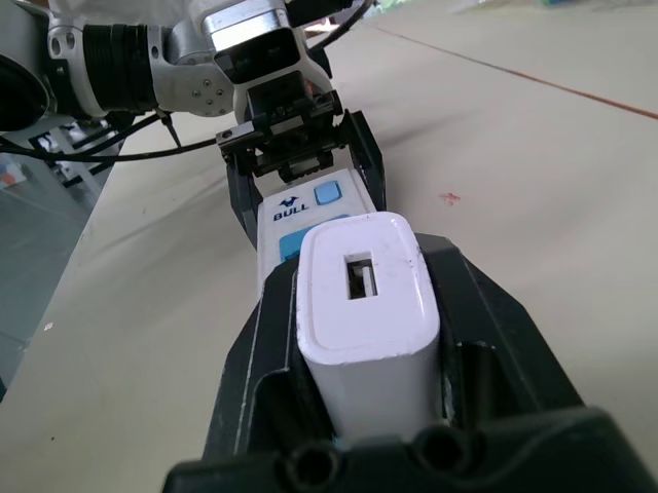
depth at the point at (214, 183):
34 centimetres
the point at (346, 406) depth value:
7 centimetres
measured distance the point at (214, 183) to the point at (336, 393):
30 centimetres
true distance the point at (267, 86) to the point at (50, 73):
16 centimetres
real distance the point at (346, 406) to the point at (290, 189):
15 centimetres
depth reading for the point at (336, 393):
6 centimetres
